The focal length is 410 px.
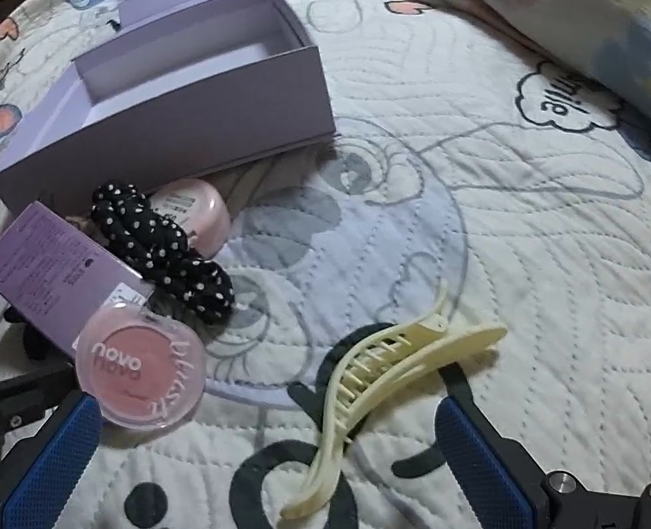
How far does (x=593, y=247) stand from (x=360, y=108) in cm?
17.1

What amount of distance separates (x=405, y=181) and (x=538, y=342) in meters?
0.11

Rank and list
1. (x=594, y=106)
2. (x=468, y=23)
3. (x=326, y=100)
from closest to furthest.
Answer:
(x=326, y=100) → (x=594, y=106) → (x=468, y=23)

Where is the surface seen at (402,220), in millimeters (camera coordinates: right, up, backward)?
(40, 23, -208)

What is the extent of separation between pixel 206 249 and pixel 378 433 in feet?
0.40

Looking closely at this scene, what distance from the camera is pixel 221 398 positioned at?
0.16 m

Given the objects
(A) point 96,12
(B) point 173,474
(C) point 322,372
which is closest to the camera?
(B) point 173,474

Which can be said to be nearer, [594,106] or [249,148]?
[249,148]

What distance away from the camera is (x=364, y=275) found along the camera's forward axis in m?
0.19

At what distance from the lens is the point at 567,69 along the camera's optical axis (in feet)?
0.96

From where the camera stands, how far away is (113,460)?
134mm

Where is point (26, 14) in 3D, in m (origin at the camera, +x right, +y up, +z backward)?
(-0.567, 0.513, -0.527)

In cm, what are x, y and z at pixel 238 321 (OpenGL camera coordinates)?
(-3.9, -2.6, -17.8)

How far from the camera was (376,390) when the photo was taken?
0.14 meters

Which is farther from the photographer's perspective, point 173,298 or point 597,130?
point 597,130

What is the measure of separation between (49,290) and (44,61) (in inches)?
21.65

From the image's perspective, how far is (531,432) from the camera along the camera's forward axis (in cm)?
13.4

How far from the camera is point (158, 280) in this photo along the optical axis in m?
0.17

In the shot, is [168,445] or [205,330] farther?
[205,330]

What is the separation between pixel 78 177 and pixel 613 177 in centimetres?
33.0

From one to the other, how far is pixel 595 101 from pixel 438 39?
0.482 ft

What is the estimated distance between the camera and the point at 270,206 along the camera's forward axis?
0.22 m

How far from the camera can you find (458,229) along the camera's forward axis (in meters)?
0.20
